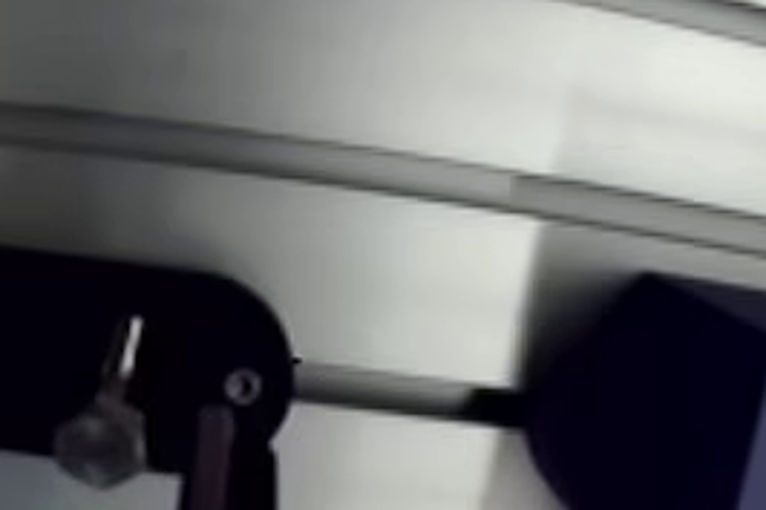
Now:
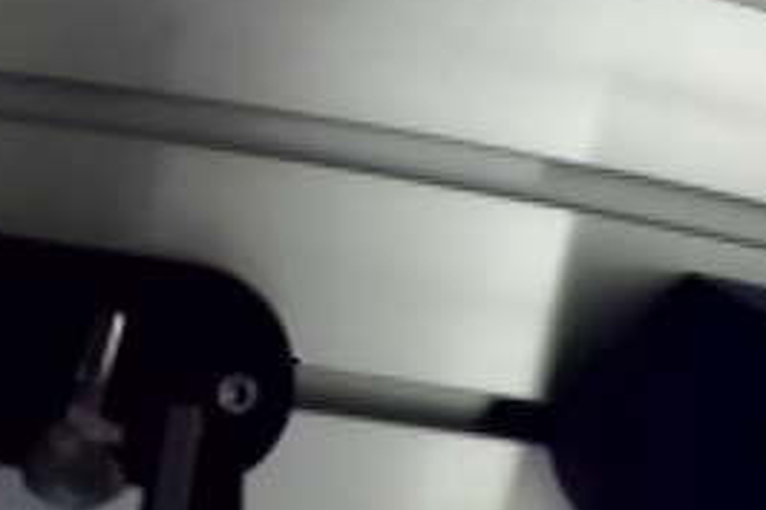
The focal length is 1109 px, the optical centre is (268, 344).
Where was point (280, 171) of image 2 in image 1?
[278, 188]
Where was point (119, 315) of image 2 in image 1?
[137, 319]
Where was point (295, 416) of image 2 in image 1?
[294, 406]
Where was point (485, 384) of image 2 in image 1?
[465, 375]
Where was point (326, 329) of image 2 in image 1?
[322, 329]
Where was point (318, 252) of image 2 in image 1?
[313, 260]
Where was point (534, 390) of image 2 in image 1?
[509, 380]
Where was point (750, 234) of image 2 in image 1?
[703, 236]
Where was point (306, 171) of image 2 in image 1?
[302, 188]
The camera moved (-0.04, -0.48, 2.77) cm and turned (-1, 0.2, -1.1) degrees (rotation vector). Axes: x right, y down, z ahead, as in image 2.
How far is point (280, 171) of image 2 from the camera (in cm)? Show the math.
Same point in image 1: (278, 188)
Lens distortion: small
Without the rotation = (278, 188) rotated by (1, -0.2, 1.1) degrees = (277, 168)
Shift in x = 277 - 280 = -3 px, too small to triangulate
Estimated depth: about 21.6 cm
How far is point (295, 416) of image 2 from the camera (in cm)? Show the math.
Same point in image 1: (294, 406)
Lens distortion: small
Without the rotation = (294, 406) rotated by (1, -0.2, 1.1) degrees = (289, 387)
Shift in y = 387 - 416 = -29 px
Pixels from centre = 387 - 344 = 43 px
Depth = (focal length * move down - pixels from centre * move ahead) / shift = (1109 * (-0.48) - 43 * 2.77) / (-29) = (-532.32 - 119.11) / (-29) = -651.43 / (-29) = 22.5 cm
